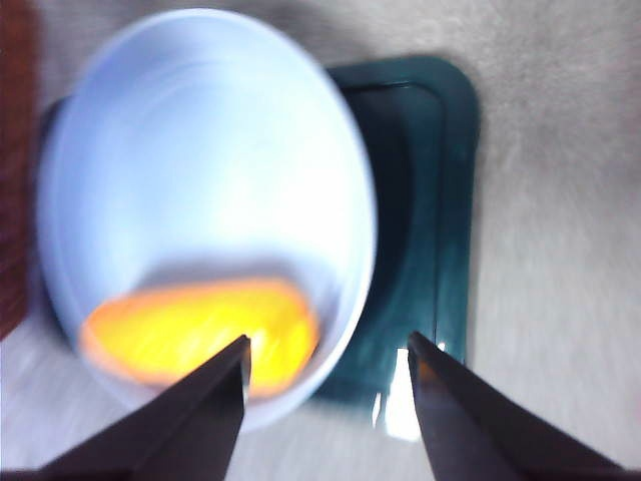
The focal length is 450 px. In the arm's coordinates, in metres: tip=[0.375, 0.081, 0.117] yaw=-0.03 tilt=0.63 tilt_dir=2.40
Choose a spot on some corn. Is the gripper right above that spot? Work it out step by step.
Corn: pixel (195, 336)
Where the gripper would land: (423, 312)
Error right in the image ≈ -0.087 m
Error up in the image ≈ -0.011 m
Image right, in the arm's axes = (cos(yaw), sin(yaw)) = (cos(-0.03), sin(-0.03)) = (1.000, -0.030)
Image up, in the arm's axes = (-sin(yaw), cos(yaw)) = (0.030, 1.000)
Move = error right * image right + error up * image up = -0.087 * (1.000, -0.030) + (-0.011) * (0.030, 1.000) = (-0.087, -0.008) m
Target = tip + move = (0.375, 0.081) + (-0.087, -0.008) = (0.288, 0.073) m
Distance to move = sqrt((-0.087)^2 + (-0.008)^2) = 0.087 m
Lined up (within 0.02 m)? 0.087 >= 0.02, so no
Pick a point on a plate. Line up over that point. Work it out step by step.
Plate: pixel (201, 150)
Where the gripper would land: (423, 312)
Error right in the image ≈ -0.117 m
Error up in the image ≈ 0.081 m
Image right, in the arm's axes = (cos(yaw), sin(yaw)) = (cos(-0.03), sin(-0.03)) = (1.000, -0.030)
Image up, in the arm's axes = (-sin(yaw), cos(yaw)) = (0.030, 1.000)
Move = error right * image right + error up * image up = -0.117 * (1.000, -0.030) + 0.081 * (0.030, 1.000) = (-0.115, 0.085) m
Target = tip + move = (0.375, 0.081) + (-0.115, 0.085) = (0.260, 0.166) m
Distance to move = sqrt((-0.115)^2 + 0.085^2) = 0.143 m
Already lined up (within 0.02 m)? 0.143 >= 0.02, so no
